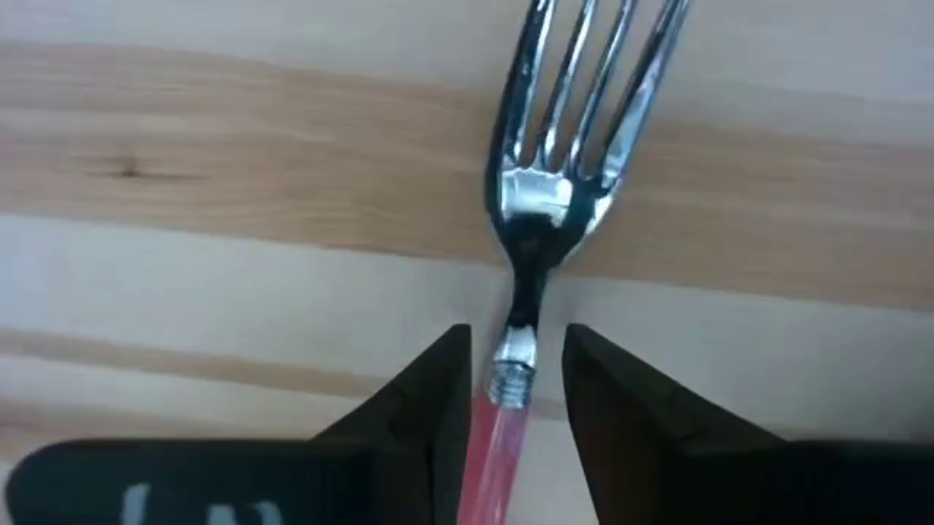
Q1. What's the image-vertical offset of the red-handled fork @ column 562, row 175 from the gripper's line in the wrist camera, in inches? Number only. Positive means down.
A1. -1.6

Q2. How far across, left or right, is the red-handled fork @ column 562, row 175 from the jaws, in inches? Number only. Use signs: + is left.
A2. -0.3

